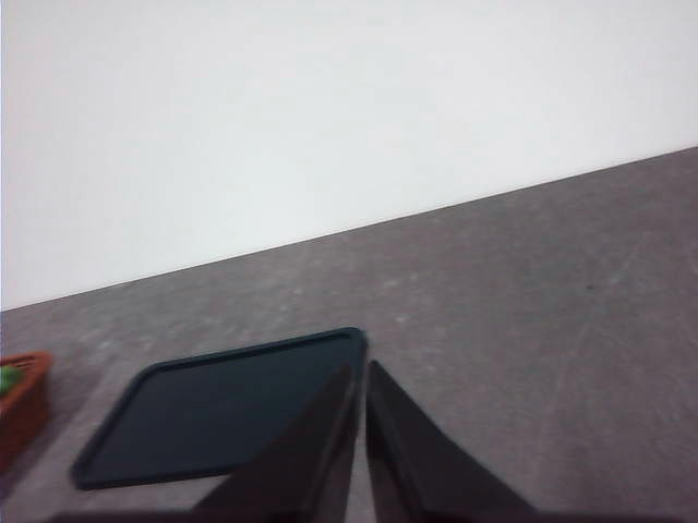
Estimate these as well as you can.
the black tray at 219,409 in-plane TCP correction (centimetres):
13 left, then 23 down
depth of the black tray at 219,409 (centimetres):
46
